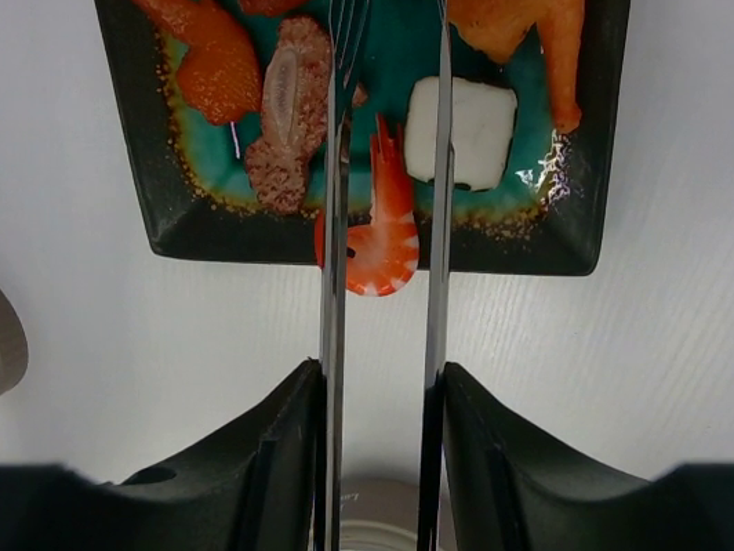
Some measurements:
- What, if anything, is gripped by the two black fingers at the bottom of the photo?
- A pair of long metal tongs or forks
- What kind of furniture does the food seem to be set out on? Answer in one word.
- Table
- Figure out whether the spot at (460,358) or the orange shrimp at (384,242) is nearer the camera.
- The orange shrimp at (384,242).
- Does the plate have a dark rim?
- Yes, it does.
